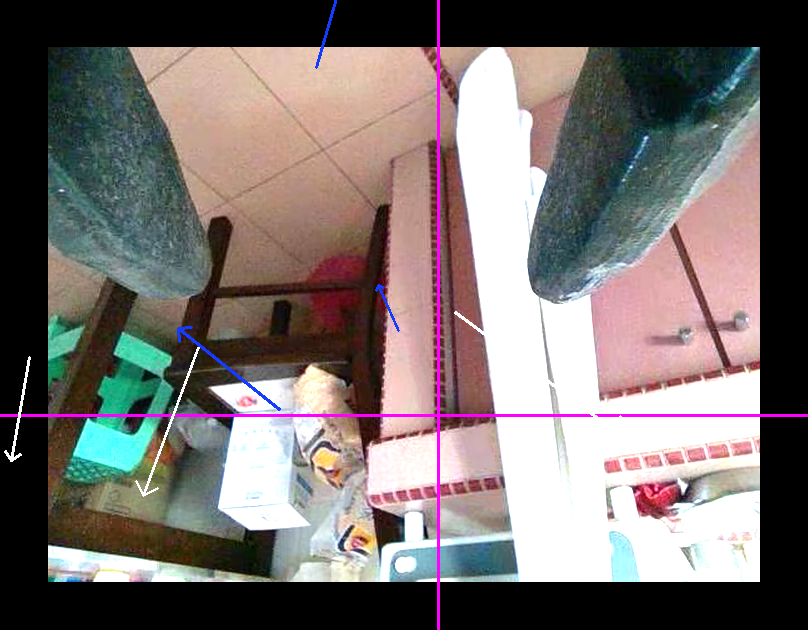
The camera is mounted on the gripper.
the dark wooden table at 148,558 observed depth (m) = 1.099
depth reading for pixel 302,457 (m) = 1.025
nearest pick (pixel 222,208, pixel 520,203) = pixel 520,203
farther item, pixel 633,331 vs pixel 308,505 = pixel 308,505
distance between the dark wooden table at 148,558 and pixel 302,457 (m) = 0.428
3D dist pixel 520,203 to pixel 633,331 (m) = 0.210
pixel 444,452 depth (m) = 0.607
